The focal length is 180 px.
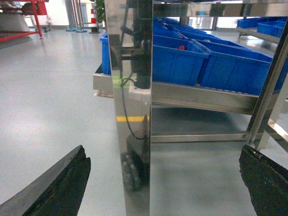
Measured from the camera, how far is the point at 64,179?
0.08 metres

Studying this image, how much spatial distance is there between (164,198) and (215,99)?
1.648ft

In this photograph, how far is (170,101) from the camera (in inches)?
34.18

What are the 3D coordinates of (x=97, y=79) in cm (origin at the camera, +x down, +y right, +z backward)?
(-14.5, -22.2, -80.6)

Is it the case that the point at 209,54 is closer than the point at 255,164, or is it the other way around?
the point at 255,164

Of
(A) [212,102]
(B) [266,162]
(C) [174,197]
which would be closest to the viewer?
(B) [266,162]

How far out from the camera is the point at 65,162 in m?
0.08

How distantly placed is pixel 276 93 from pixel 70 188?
883mm

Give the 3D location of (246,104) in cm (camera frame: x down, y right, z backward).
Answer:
(-3.9, 48.9, -89.2)

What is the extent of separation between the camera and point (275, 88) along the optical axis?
0.75 m

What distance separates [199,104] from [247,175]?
0.82m

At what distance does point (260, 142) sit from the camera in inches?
33.89

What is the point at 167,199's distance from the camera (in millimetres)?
695

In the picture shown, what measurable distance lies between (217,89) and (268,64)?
0.830ft

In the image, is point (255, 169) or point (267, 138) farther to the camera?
point (267, 138)

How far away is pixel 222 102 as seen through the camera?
0.88m

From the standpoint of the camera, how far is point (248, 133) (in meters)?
0.94

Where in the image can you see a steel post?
(133, 108)
